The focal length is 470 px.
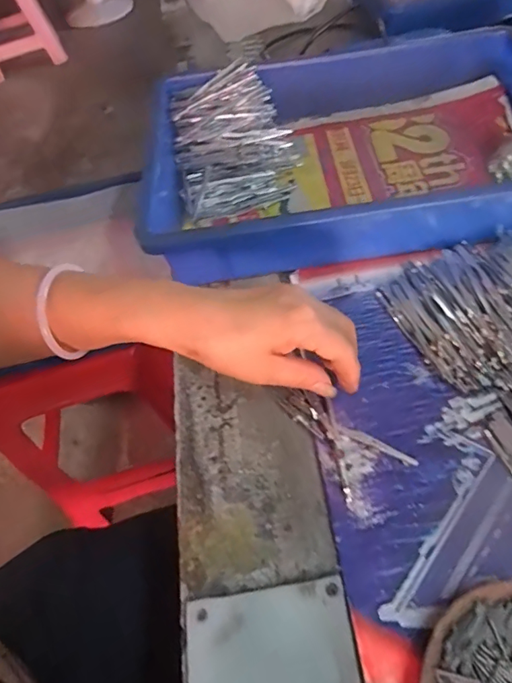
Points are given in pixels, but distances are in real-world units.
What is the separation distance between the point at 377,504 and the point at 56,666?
11.63 inches

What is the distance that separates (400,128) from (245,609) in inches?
20.34

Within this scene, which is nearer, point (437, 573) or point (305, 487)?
point (437, 573)

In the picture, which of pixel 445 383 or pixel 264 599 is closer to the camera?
pixel 264 599

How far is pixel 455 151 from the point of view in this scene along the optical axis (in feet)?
1.643

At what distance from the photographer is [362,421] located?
357 mm

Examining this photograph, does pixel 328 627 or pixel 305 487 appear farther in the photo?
pixel 305 487

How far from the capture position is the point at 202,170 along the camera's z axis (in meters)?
0.504

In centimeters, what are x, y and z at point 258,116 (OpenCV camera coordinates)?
(0.4, -25.5, 51.1)

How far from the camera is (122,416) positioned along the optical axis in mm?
1173

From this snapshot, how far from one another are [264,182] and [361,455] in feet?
1.028

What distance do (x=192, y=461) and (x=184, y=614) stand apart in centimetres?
9.5

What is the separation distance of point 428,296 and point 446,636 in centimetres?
23.7

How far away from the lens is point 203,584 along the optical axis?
0.319 metres

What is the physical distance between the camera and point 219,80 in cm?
51.2

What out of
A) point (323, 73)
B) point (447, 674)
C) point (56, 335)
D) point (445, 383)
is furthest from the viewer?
point (323, 73)

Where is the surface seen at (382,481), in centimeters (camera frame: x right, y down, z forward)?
(8.9, 9.5, 33.1)

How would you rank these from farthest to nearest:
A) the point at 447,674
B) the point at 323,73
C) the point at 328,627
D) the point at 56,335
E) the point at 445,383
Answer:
the point at 323,73 → the point at 445,383 → the point at 56,335 → the point at 328,627 → the point at 447,674

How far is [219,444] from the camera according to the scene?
367 millimetres

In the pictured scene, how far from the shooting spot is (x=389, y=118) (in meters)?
0.555

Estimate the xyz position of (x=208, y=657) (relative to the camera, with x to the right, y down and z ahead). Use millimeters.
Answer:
(-24, 176, 289)

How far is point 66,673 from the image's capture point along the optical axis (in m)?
0.416

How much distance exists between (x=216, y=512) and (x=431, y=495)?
14.7 centimetres
